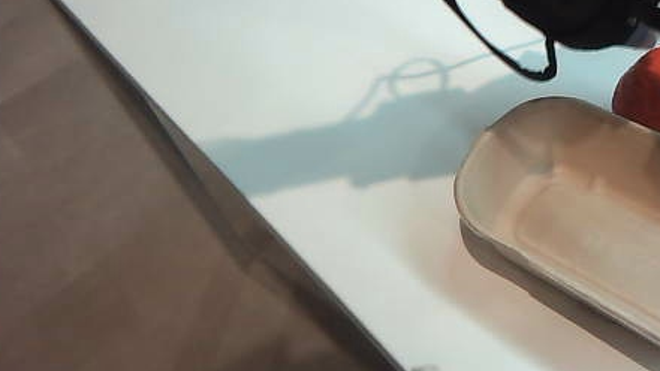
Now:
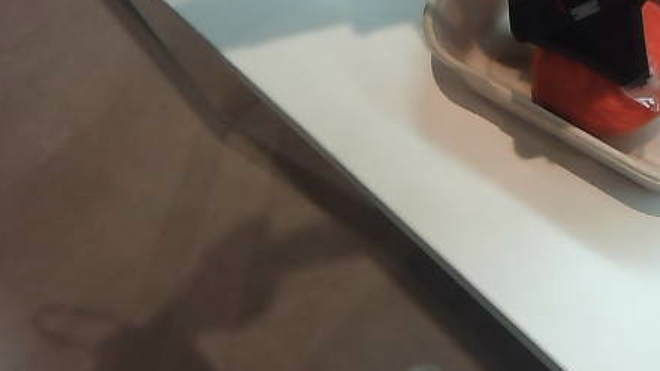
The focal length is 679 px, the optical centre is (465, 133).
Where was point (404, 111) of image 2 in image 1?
[431, 268]
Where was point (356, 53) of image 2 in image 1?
[386, 207]
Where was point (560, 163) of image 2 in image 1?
[585, 329]
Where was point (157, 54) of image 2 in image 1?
[187, 181]
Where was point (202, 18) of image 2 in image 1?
[241, 170]
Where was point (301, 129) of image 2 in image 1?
[329, 284]
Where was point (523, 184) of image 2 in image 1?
[548, 350]
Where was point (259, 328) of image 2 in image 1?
out of view
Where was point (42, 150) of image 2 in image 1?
[65, 274]
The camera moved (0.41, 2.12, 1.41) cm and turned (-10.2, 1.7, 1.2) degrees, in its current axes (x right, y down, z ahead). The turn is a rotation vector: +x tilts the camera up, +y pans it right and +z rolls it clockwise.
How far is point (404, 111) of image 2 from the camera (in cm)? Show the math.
Same point in image 1: (431, 268)
Lens distortion: small
Corrected for the turn = (431, 268) rotated by (10.2, -1.7, -1.2) degrees = (413, 146)
Parallax in y = 146 - 111 = 35 px
Pixels from centre = 146 - 133 = 13 px
Depth = (focal length · move down - pixels from centre · move ahead) / parallax = (679 · 2.12 - 13 · 1.41) / 35 = (1439.48 - 18.33) / 35 = 1421.15 / 35 = 40.6 cm
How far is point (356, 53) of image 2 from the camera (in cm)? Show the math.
Same point in image 1: (386, 207)
Lens distortion: small
Corrected for the turn = (386, 207) rotated by (10.2, -1.7, -1.2) degrees = (366, 88)
Parallax in y = 88 - 53 = 35 px
Pixels from centre = 88 - 133 = -45 px
Depth = (focal length · move down - pixels from centre · move ahead) / parallax = (679 · 2.12 - (-45) · 1.41) / 35 = (1439.48 - (-63.45)) / 35 = 1502.93 / 35 = 42.9 cm
